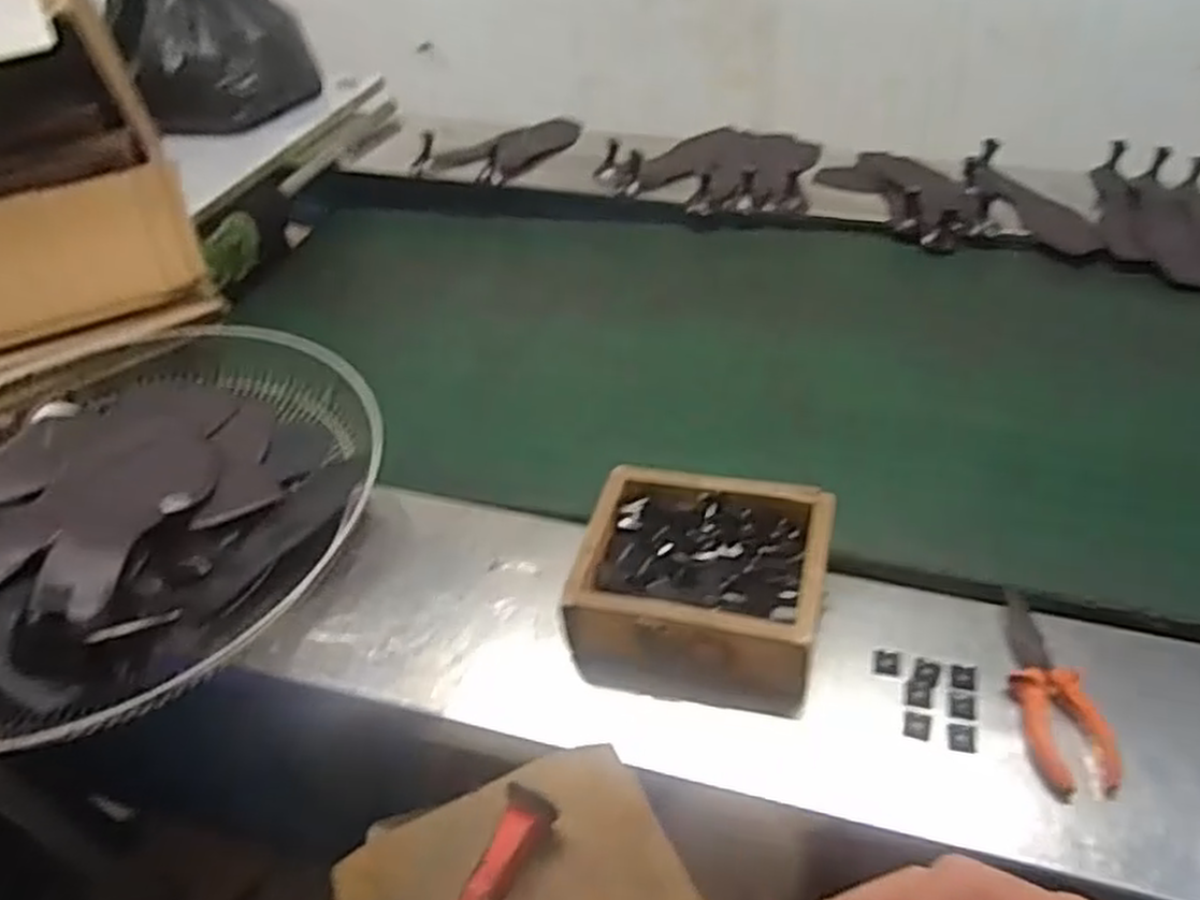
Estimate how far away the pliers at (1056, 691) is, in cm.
60.8
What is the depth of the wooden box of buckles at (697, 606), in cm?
66.6
